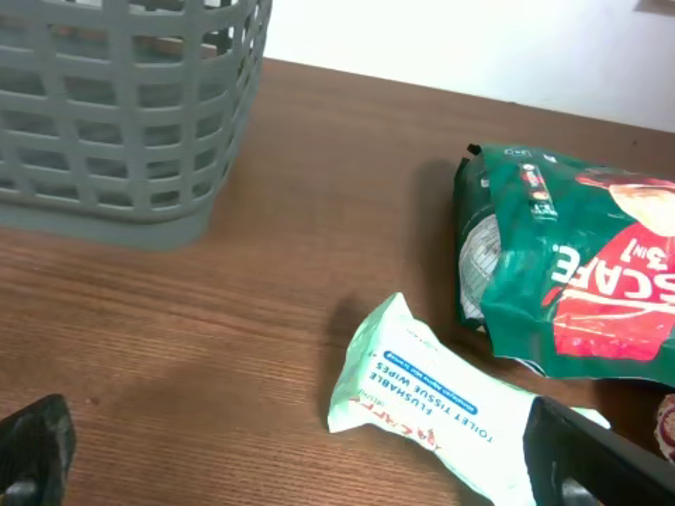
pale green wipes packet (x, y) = (431, 387)
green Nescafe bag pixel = (615, 274)
